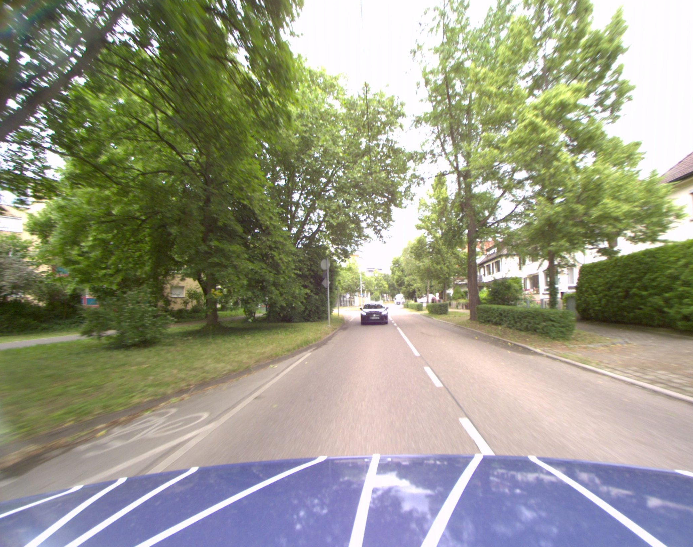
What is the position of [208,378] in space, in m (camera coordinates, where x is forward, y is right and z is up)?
(6.48, -2.84, -2.20)

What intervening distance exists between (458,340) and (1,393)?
11.8 m

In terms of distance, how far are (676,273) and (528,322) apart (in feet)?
15.3

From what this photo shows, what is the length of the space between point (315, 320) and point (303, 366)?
39.3 ft

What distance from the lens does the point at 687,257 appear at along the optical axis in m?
8.38

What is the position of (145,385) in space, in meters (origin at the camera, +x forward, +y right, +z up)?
(5.94, -3.73, -2.13)

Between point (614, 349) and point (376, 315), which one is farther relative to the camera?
point (376, 315)

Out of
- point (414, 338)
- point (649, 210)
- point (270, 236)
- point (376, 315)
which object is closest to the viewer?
point (649, 210)

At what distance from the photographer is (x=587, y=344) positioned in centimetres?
843

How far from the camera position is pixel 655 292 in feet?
30.5

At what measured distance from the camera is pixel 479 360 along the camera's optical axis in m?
7.57

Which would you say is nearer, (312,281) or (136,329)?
(136,329)

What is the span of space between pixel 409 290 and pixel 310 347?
42640mm

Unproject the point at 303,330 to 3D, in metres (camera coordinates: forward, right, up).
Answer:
(15.28, -2.10, -2.88)

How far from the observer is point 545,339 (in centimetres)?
869

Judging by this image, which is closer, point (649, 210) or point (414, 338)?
point (649, 210)

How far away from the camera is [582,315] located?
12.9 m

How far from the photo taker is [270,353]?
888 cm

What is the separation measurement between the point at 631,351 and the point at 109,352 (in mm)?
14772

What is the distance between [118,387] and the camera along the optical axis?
589cm

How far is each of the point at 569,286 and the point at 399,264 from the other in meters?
34.3

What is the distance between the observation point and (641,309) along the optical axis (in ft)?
31.6

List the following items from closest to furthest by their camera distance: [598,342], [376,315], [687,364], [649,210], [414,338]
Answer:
1. [687,364]
2. [649,210]
3. [598,342]
4. [414,338]
5. [376,315]
